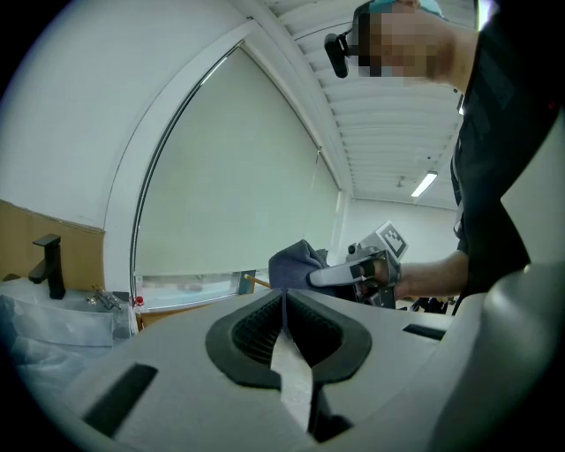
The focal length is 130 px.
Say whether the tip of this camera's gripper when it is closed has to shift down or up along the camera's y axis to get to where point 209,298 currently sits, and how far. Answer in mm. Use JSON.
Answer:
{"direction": "down", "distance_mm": 576}

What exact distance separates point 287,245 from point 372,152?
2.548 meters

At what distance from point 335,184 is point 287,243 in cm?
257.1

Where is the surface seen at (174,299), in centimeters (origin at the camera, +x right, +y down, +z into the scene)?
(-80.2, 56.9, 75.6)

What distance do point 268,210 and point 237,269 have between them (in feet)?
1.923

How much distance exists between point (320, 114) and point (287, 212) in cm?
155.8

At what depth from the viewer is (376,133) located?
1.730m

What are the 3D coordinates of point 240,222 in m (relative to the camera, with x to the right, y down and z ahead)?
(-0.306, -0.013, 0.967)

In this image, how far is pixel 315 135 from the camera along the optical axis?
1.850 m

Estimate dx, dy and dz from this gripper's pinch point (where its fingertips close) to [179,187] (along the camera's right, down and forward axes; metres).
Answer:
(-0.555, -0.248, 0.491)

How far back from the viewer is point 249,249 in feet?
3.475

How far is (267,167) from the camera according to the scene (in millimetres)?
1156

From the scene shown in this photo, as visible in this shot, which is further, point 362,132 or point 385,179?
point 385,179

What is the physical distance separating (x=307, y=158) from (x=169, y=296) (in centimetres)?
221.8

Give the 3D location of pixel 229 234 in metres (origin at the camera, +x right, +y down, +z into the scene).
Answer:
(-0.363, 0.075, 0.900)

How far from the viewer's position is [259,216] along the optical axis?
112.3 centimetres

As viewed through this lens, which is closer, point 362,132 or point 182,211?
point 182,211

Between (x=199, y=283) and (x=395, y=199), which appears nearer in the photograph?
(x=199, y=283)

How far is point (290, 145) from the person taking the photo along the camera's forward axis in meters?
1.422

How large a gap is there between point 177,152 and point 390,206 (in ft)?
16.664

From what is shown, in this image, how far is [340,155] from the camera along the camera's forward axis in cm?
254.0

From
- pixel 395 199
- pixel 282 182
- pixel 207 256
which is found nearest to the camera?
pixel 207 256

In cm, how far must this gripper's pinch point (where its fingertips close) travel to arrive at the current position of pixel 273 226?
119.2

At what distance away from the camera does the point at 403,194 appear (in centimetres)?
304.3

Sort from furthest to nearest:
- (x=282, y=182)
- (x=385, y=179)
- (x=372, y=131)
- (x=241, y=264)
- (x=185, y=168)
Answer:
(x=385, y=179), (x=372, y=131), (x=282, y=182), (x=241, y=264), (x=185, y=168)

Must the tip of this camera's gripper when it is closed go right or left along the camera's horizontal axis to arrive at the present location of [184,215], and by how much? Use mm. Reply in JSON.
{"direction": "left", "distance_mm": 540}

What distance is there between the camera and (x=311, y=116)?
61.20 inches
